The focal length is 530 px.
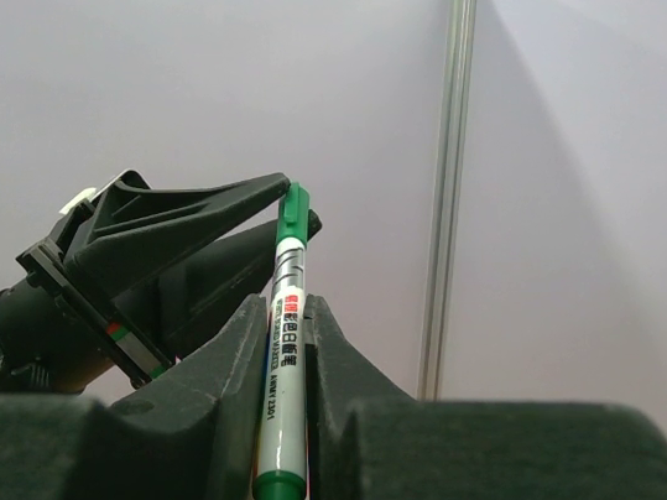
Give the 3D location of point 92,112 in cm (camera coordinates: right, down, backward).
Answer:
(-30.6, -17.5, -65.5)

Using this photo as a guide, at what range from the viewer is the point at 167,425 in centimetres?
6.3

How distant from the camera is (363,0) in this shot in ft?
2.57

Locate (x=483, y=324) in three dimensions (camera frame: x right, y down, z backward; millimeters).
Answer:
(238, 119, -867)

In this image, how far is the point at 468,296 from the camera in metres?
0.89

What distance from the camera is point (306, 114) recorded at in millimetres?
752

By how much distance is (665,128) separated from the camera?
66.2 centimetres

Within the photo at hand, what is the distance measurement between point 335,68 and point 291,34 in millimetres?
81

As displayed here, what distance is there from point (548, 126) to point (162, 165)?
1.790 ft

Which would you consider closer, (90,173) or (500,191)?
(90,173)

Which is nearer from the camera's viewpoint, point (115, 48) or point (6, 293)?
point (6, 293)

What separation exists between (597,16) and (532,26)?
3.75 inches

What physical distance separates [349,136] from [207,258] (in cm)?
60.9

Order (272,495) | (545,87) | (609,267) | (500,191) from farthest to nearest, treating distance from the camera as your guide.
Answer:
(500,191), (545,87), (609,267), (272,495)

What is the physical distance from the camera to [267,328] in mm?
138

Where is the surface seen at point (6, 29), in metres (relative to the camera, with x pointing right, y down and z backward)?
(-0.398, -0.269, -0.621)

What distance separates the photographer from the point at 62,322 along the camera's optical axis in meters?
0.21

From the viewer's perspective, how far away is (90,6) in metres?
0.65

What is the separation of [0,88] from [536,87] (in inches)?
28.58

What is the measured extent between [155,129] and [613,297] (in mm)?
636

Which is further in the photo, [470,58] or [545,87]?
[470,58]

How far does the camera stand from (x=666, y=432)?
2.184 feet

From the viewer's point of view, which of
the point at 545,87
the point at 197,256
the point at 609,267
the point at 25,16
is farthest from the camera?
the point at 545,87
